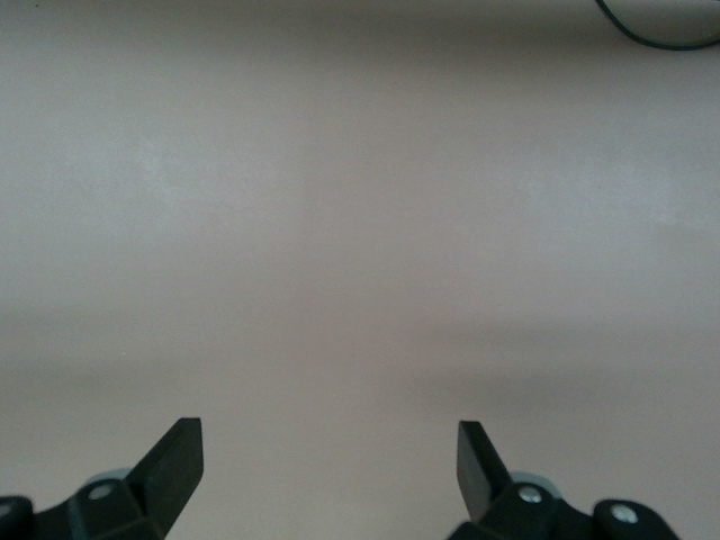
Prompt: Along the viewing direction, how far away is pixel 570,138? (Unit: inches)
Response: 21.7

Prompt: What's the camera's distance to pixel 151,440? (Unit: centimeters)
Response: 57.2

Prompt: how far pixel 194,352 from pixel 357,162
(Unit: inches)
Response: 12.7

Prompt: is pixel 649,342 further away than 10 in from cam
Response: yes

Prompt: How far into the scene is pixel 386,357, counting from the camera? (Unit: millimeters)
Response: 572

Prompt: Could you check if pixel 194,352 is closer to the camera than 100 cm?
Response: yes

